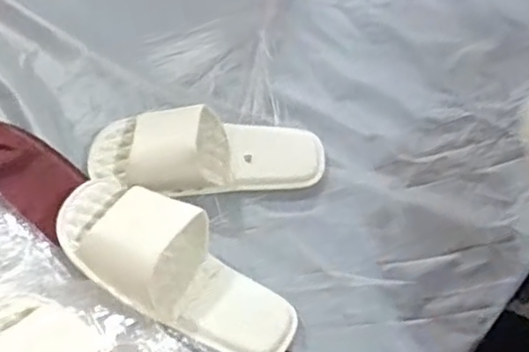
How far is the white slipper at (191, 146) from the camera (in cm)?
63.0
